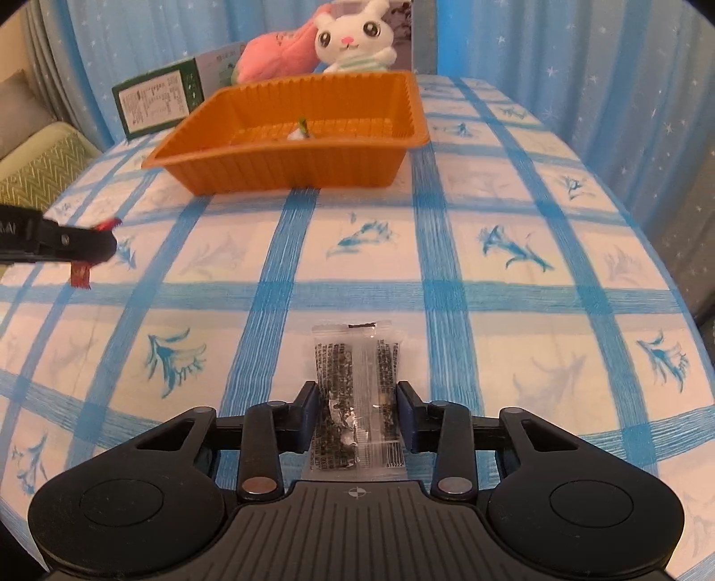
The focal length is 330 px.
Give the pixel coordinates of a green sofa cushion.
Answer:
(36, 170)

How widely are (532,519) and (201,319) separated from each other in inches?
8.80

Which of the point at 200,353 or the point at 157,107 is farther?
the point at 157,107

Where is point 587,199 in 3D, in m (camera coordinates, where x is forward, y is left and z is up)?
(0.285, -0.250, 0.119)

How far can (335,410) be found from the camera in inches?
5.24

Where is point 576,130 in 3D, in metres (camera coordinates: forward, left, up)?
(0.570, -0.512, 0.416)

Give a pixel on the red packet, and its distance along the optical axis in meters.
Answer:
(81, 275), 0.146 meters

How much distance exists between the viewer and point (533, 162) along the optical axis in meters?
0.329

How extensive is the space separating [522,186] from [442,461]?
0.320 m

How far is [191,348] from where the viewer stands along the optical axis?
20.2 cm

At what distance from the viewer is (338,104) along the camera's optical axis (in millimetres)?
377

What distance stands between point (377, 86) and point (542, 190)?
0.239 metres

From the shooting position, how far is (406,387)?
125 mm

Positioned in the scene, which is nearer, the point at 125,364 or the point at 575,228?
the point at 125,364

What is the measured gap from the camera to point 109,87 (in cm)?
80.1

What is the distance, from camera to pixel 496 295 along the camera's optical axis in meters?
0.214

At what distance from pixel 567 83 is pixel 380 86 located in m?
0.517

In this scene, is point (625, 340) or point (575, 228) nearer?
point (625, 340)

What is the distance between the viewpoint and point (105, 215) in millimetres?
324
